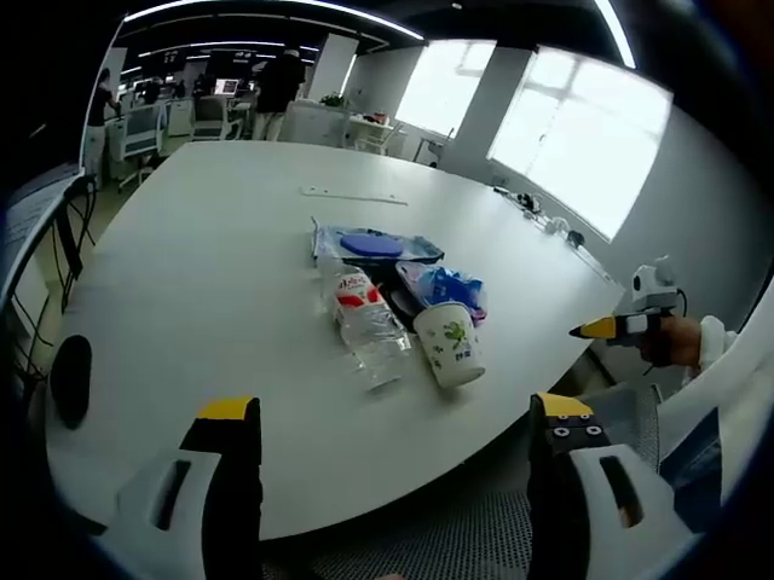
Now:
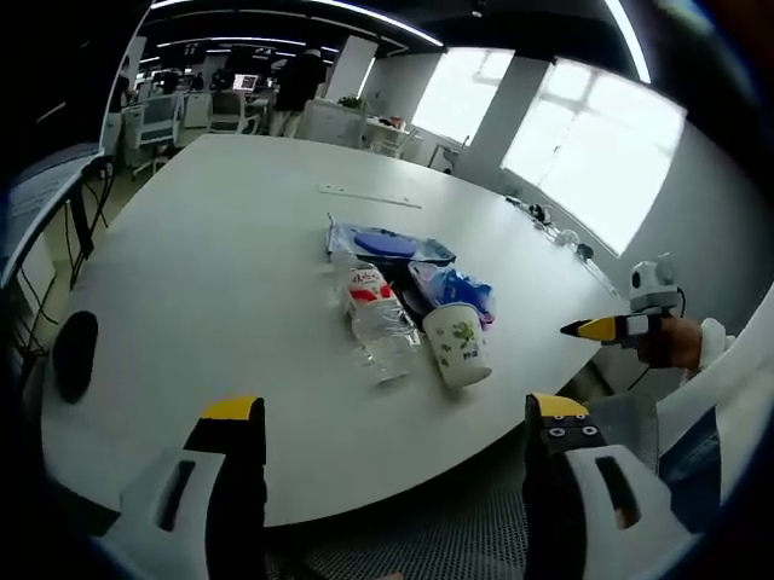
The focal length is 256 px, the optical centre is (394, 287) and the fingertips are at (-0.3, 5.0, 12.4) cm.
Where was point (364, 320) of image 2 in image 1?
[353, 326]
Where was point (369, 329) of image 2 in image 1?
[358, 334]
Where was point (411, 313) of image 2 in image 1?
[401, 315]
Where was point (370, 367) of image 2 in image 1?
[361, 373]
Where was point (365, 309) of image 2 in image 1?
[353, 315]
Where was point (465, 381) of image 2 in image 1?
[458, 381]
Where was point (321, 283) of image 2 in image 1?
[308, 289]
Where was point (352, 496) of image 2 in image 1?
[349, 503]
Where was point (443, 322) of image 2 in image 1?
[433, 322]
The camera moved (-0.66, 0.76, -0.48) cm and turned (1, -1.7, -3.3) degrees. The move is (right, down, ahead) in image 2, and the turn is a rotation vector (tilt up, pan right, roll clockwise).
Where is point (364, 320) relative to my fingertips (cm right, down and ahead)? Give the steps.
In image 1: (353, 326)
Lens distortion: small
Corrected for the turn = (353, 326) rotated by (-1, 1.7, 3.3) degrees = (358, 328)
Parallax in y = 328 - 320 = 8 px, too small to triangulate
Estimated depth ≈ 26.2 cm
Right of the camera = (x - centre x) * depth / focal length = (364 - 394) * 26.2 / 256 = -3.1 cm
Down from the camera = (y - centre y) * depth / focal length = (320 - 287) * 26.2 / 256 = 3.4 cm
From the fingertips = (right, down, depth) - fingertips = (-3.1, 3.4, 26.2) - (-0.3, 5.0, 12.4) = (-2.8, -1.6, 13.8) cm
Between the fingers? no
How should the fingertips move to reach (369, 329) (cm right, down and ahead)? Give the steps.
In image 1: (358, 334)
Lens distortion: small
Corrected for the turn = (358, 334) rotated by (-1, 1.7, 3.3) degrees = (363, 337)
Parallax in y = 337 - 329 = 8 px, too small to triangulate
Estimated depth ≈ 26.4 cm
Right of the camera = (x - centre x) * depth / focal length = (369 - 394) * 26.4 / 256 = -2.6 cm
Down from the camera = (y - centre y) * depth / focal length = (329 - 287) * 26.4 / 256 = 4.3 cm
From the fingertips = (right, down, depth) - fingertips = (-2.6, 4.3, 26.4) - (-0.3, 5.0, 12.4) = (-2.3, -0.7, 14.0) cm
Between the fingers? no
